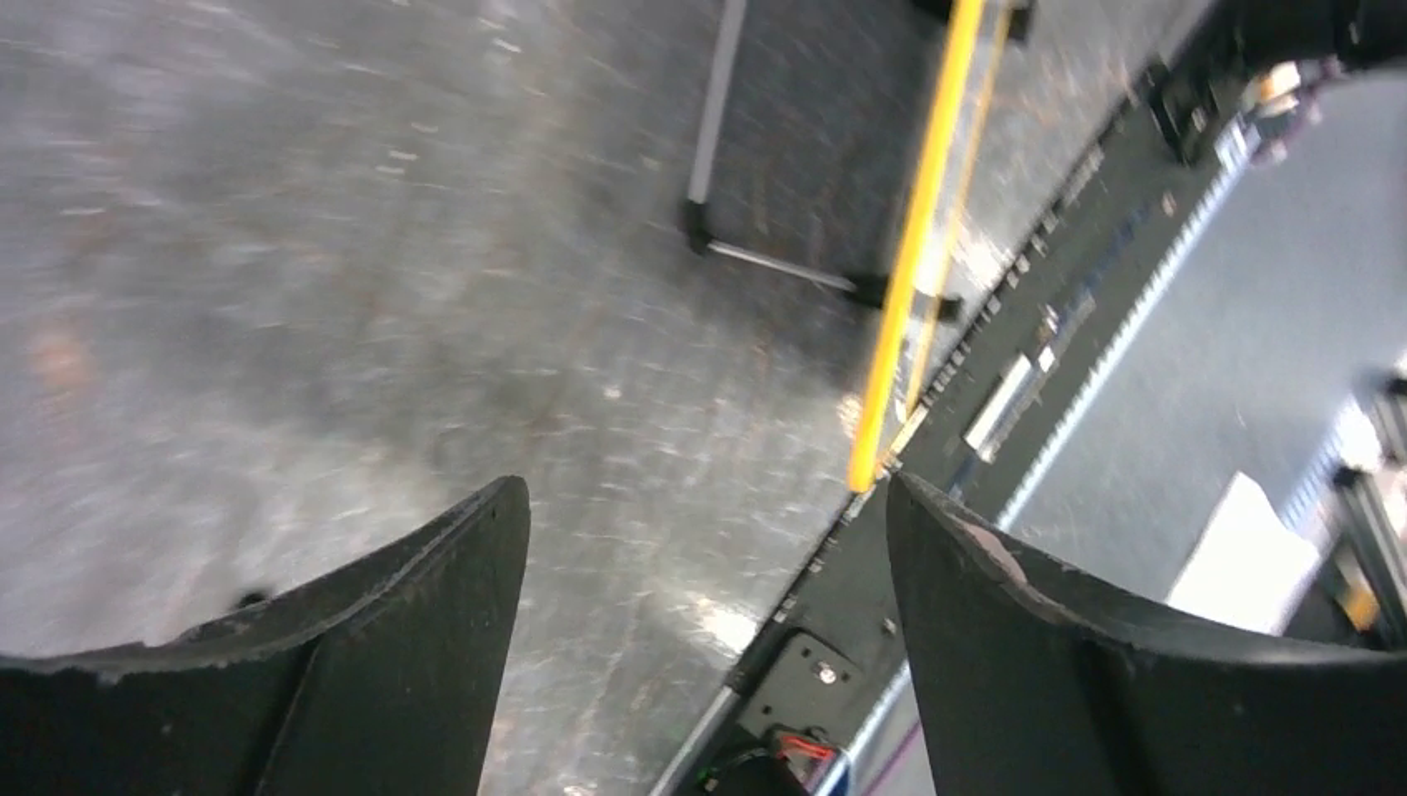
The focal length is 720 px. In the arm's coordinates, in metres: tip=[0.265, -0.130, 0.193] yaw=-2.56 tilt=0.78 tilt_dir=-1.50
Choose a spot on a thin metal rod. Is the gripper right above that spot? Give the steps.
Thin metal rod: pixel (725, 48)
Where the gripper would land: (518, 358)
Gap right in the image ≈ 0.103 m
Gap up in the image ≈ 0.136 m
Image right, in the arm's axes = (cos(yaw), sin(yaw)) = (cos(-2.56), sin(-2.56)) = (-0.836, -0.549)
Image up, in the arm's axes = (-sin(yaw), cos(yaw)) = (0.549, -0.836)
Move = gap right * image right + gap up * image up = 0.103 * (-0.836, -0.549) + 0.136 * (0.549, -0.836) = (-0.011, -0.170) m
New position = tip + move = (0.265, -0.130) + (-0.011, -0.170) = (0.254, -0.300) m
Distance to move = sqrt((-0.011)^2 + (-0.170)^2) = 0.170 m
Lined up (within 0.02 m)? 0.170 >= 0.02, so no
